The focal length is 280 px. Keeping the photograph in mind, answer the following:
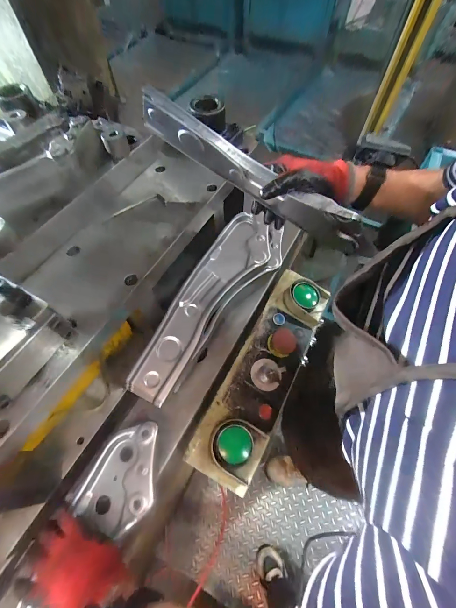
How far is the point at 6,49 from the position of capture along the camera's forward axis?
2.552 ft

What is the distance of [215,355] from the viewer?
1.963 feet

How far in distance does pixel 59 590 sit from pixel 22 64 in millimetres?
1201

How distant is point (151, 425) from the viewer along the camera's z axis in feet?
1.56

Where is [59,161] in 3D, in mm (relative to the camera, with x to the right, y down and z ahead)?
(-283, -239, 464)

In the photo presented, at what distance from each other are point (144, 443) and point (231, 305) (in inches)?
13.24

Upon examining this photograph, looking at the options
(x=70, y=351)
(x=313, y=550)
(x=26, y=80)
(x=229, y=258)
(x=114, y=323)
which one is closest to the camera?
(x=70, y=351)

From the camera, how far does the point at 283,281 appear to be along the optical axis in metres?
0.72

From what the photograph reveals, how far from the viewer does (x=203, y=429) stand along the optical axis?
0.54 meters

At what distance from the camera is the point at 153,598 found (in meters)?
0.30

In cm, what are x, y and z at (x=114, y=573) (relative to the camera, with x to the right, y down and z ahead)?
(-14.7, 34.9, 35.8)

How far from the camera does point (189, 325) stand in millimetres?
515

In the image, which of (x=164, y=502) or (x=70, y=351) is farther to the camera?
(x=164, y=502)

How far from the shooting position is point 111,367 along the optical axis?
0.54 m

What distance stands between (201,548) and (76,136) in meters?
1.35

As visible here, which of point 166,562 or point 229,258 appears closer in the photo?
point 229,258

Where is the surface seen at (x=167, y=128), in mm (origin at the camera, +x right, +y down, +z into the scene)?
(-91, -268, 421)

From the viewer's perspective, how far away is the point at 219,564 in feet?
3.32

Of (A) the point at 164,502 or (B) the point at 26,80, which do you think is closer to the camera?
(B) the point at 26,80

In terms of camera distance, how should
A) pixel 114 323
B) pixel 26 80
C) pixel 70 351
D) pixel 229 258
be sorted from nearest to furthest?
pixel 70 351, pixel 114 323, pixel 229 258, pixel 26 80

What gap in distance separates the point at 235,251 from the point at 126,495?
0.48 m

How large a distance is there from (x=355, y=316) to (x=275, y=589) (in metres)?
1.12

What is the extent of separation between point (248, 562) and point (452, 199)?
128.8 cm
